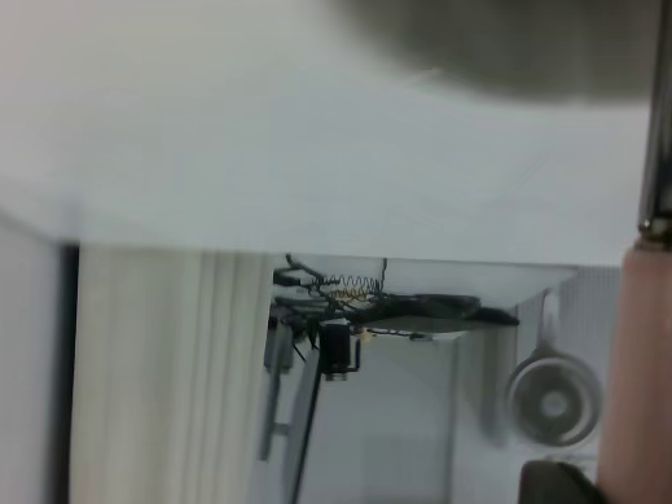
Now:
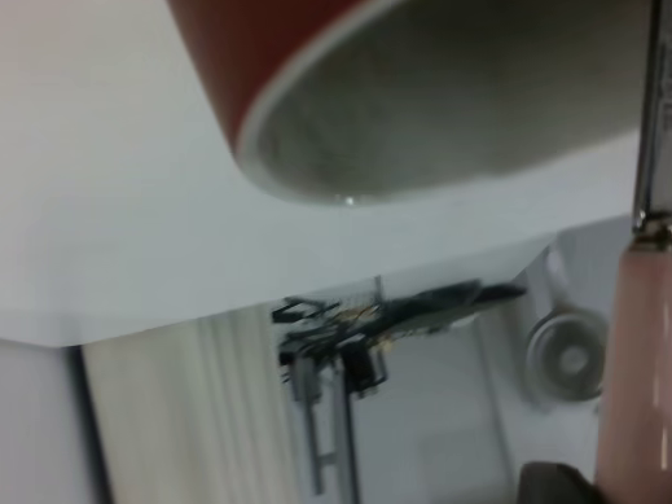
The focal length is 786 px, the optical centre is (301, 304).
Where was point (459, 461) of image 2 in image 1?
[402, 468]
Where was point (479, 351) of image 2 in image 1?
[453, 369]
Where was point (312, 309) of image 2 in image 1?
[310, 278]
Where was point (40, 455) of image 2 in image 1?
[13, 339]
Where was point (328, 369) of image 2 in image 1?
[305, 344]
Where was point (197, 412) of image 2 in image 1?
[178, 343]
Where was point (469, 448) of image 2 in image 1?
[416, 459]
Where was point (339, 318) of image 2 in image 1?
[333, 296]
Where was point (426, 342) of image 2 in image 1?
[405, 347]
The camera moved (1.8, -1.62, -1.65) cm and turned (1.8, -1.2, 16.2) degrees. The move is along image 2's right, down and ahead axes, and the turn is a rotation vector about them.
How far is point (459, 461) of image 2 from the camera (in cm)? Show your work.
In image 1: (402, 468)
Lens distortion: small
Corrected for the turn = (402, 468) rotated by (-1.8, 1.2, -16.2) degrees = (465, 457)
Shift in x = 465 - 459 = 6 px, too small to triangulate
Estimated depth ≈ 227.2 cm
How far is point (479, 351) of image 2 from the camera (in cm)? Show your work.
In image 1: (453, 369)
Lens distortion: small
Corrected for the turn = (453, 369) rotated by (-1.8, 1.2, -16.2) degrees = (486, 346)
Shift in x = 486 - 479 = 7 px, too small to triangulate
Estimated depth ≈ 230.2 cm
